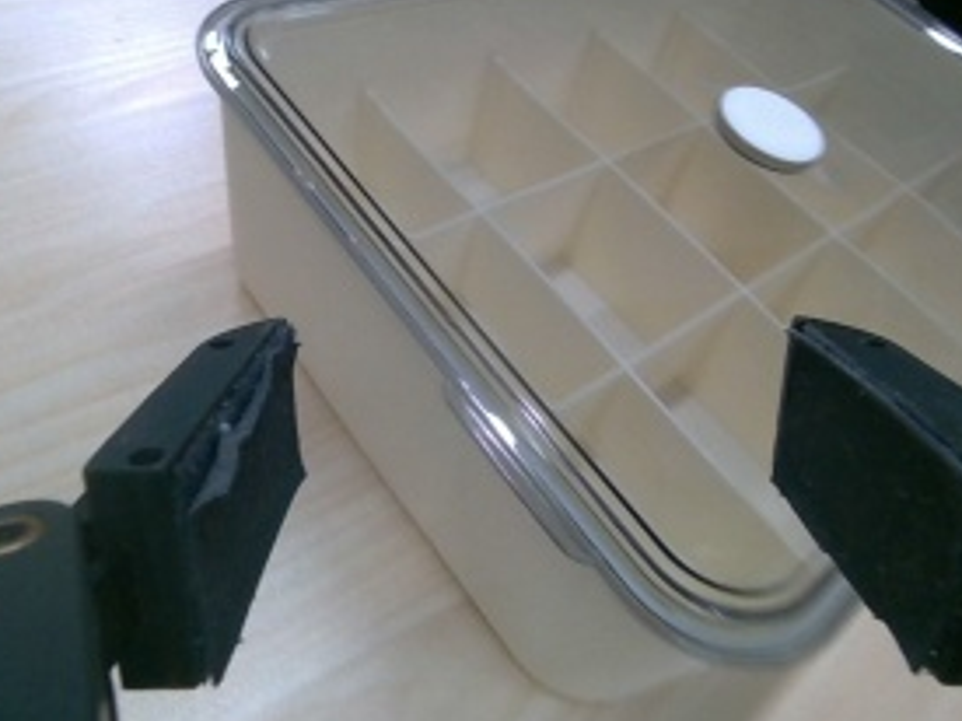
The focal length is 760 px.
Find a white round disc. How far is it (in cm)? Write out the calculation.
Pixel: (771, 131)
Edges: (721, 97), (814, 159)
Size in pixels = sqrt((814 - 721)**2 + (159 - 97)**2) = 112 px
Physical size ~ 3.4 cm
Distance from the camera = focal length * physical size / size in pixels = 760 * 3.4 / 112 = 23.1 cm
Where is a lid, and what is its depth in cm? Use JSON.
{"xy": [641, 92], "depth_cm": 30.2}
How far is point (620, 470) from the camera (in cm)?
21.7
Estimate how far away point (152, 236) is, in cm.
25.4
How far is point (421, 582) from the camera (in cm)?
20.5
